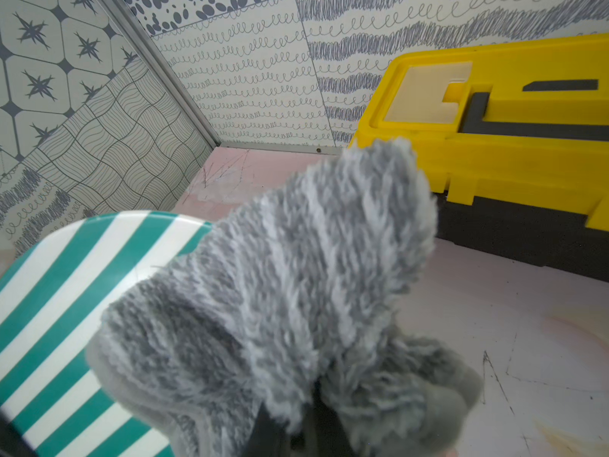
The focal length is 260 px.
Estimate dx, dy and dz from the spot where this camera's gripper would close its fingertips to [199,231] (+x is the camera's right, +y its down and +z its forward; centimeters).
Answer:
(-4.0, -4.8, 0.8)

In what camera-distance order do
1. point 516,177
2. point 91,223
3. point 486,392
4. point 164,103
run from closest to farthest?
point 91,223 → point 516,177 → point 486,392 → point 164,103

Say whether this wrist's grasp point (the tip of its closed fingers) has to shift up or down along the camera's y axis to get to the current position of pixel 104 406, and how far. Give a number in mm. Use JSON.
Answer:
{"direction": "down", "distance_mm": 36}

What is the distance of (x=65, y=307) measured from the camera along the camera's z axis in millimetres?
125

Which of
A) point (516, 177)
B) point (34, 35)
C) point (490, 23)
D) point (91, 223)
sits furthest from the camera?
point (34, 35)

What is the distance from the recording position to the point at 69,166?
485 mm

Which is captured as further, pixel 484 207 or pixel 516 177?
pixel 484 207

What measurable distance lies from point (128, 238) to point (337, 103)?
459 mm

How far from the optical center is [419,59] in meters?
0.318

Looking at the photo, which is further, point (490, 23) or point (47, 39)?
point (47, 39)

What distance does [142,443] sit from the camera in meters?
0.130

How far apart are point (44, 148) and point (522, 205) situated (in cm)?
72.1

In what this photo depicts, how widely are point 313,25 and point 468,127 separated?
0.286m

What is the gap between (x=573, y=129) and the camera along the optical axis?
210mm

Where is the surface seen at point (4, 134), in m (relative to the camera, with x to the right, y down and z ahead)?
(-0.506, -0.147, 0.404)

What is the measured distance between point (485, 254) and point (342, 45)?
352mm

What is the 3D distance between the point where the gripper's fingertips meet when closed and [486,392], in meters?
0.295

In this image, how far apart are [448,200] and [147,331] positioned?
0.273m

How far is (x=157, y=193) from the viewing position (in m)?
0.651

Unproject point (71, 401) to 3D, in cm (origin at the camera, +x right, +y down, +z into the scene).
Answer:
(-12.3, 8.5, 13.1)

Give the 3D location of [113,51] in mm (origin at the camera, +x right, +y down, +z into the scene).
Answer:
(-404, -348, 516)

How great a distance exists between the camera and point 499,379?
287 millimetres

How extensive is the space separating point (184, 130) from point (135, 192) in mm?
205

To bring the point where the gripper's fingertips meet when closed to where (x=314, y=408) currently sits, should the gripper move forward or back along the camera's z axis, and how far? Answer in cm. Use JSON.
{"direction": "back", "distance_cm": 2.8}

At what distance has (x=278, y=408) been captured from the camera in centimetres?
6.7

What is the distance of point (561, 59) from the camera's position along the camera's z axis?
9.79 inches
